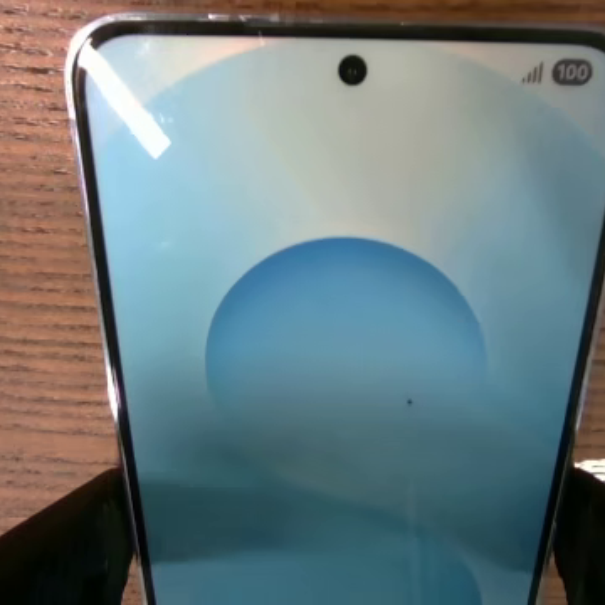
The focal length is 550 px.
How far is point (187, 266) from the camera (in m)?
0.077
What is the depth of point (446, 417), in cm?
8.5
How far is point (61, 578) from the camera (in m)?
0.071
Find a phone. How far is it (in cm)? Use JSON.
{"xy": [355, 177], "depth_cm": 7.3}
